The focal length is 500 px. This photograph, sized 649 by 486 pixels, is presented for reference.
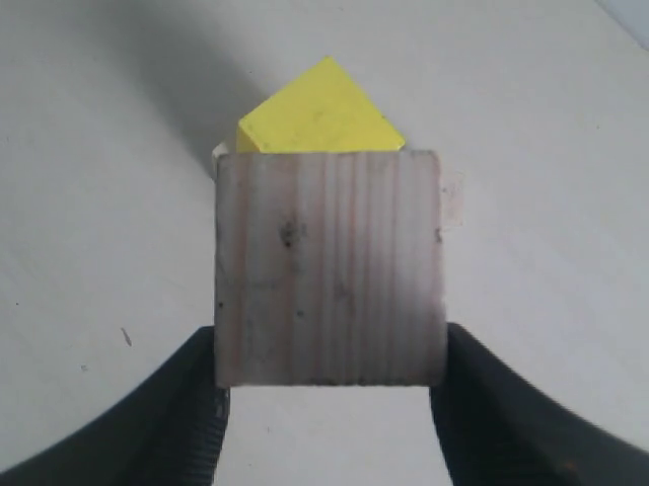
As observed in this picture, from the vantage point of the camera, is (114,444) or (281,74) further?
(281,74)

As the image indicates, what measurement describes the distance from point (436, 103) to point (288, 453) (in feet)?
1.259

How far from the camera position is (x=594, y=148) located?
0.428 m

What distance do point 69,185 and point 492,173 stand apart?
323 millimetres

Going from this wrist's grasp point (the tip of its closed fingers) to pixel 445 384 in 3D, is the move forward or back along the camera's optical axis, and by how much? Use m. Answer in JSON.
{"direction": "back", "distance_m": 0.018}

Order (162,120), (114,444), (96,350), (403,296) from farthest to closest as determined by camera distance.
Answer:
(162,120)
(96,350)
(403,296)
(114,444)

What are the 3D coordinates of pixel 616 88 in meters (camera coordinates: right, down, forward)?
(0.257, -0.119, 0.443)

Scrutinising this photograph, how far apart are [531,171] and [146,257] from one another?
311mm

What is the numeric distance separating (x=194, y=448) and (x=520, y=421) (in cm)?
5.4

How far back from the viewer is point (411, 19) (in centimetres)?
42.9

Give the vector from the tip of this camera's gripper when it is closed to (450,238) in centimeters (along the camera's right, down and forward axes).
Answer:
(9.9, -2.2, 27.2)

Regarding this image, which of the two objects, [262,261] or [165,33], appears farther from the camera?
[165,33]

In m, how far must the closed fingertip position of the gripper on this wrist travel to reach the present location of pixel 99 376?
0.274

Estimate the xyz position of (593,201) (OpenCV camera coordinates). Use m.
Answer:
(0.224, -0.018, 0.417)

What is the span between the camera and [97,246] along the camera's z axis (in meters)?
0.355

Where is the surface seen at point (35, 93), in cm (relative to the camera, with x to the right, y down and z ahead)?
(-21.1, -9.6, 37.1)

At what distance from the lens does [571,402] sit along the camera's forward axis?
37.9 centimetres

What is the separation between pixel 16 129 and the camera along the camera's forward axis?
36.4 centimetres

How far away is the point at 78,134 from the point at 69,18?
3.69 inches

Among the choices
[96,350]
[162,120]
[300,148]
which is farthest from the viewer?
[162,120]

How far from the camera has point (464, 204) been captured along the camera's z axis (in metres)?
0.400

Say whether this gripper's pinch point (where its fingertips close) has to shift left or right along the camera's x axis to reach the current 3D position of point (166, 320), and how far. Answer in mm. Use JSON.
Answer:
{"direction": "left", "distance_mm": 111}

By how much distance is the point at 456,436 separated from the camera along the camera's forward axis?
95mm

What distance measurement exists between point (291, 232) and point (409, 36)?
0.371 m

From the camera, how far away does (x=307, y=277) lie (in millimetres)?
99

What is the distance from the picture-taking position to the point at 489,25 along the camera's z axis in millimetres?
438
